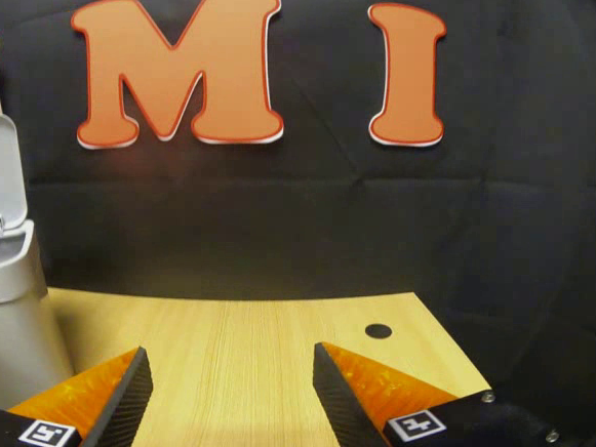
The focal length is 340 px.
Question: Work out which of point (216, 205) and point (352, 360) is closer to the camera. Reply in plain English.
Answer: point (352, 360)

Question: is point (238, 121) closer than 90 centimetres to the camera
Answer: Yes

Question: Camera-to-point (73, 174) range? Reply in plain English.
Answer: Approximately 51.4 centimetres.

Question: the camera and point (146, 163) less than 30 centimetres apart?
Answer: No

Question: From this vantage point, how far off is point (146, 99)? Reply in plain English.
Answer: That's 50.2 centimetres.

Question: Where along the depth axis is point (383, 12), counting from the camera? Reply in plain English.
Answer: Maybe 49.9 centimetres.

